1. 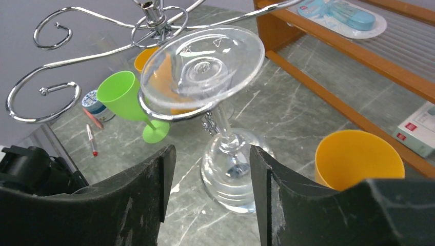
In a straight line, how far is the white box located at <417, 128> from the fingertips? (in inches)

15 inches.

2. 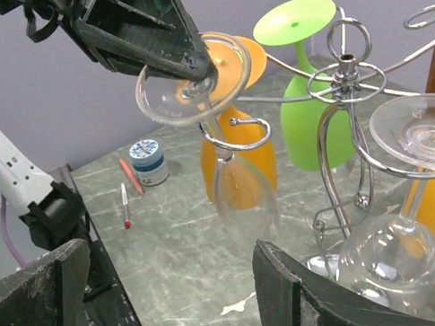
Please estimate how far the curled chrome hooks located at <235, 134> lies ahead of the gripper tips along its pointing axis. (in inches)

5 inches.

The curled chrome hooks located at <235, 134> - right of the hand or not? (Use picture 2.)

Yes.

